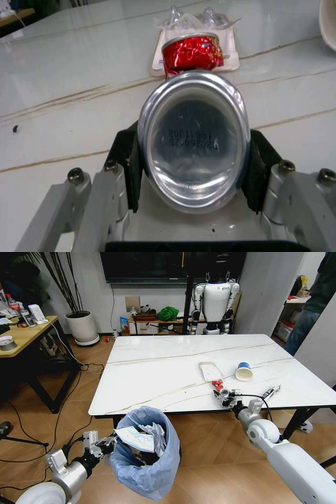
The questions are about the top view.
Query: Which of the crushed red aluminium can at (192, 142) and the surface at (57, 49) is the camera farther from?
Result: The surface at (57, 49).
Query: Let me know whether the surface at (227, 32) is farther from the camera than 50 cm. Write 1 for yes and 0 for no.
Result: 0
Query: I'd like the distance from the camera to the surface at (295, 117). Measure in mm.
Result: I'd say 127 mm.
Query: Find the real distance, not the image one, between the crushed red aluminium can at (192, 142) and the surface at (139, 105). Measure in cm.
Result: About 9.0 cm.
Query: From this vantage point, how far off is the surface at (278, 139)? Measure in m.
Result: That's 0.118 m.
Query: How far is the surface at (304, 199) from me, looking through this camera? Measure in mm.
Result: The surface at (304, 199) sits about 65 mm away.
